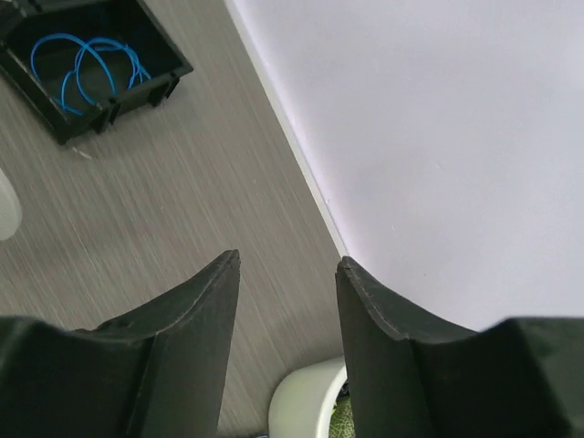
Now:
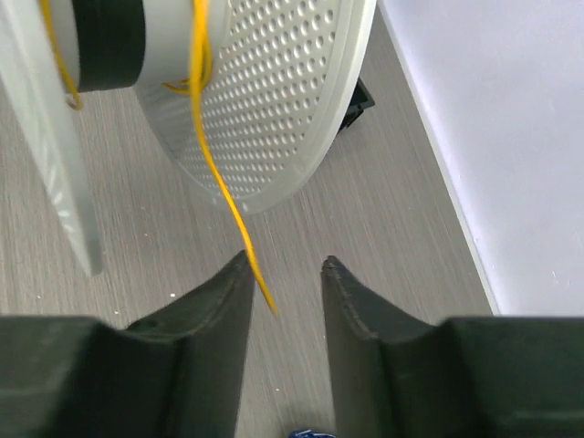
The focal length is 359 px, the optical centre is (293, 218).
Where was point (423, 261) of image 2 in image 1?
[274, 236]
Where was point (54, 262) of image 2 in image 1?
out of view
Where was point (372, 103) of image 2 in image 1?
[190, 68]
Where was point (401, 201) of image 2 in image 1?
[244, 175]
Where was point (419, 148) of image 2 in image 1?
[259, 112]
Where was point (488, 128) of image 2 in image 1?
[324, 88]
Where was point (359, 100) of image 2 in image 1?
[170, 66]
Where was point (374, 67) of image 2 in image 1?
[199, 20]
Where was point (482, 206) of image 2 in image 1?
[328, 169]
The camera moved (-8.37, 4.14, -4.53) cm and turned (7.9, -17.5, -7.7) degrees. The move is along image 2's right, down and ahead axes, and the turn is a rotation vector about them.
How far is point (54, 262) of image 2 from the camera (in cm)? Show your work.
Match in image 1: out of view, so can't triangulate
Depth: about 38.8 cm
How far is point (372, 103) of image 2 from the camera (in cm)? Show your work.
Match in image 1: (190, 68)
Lens distortion: small
Corrected for the turn = (190, 68) rotated by (-7.9, 17.5, 7.7) degrees = (320, 123)
Parallax in x = 320 - 372 = -52 px
Pixels from centre = 320 - 293 = 27 px
Depth = (focal length * move right - pixels from centre * move ahead) / parallax = (359 * (-8.37) - 27 * (-4.53)) / (-52) = (-3004.83 - (-122.31)) / (-52) = -2882.52 / (-52) = 55.4 cm
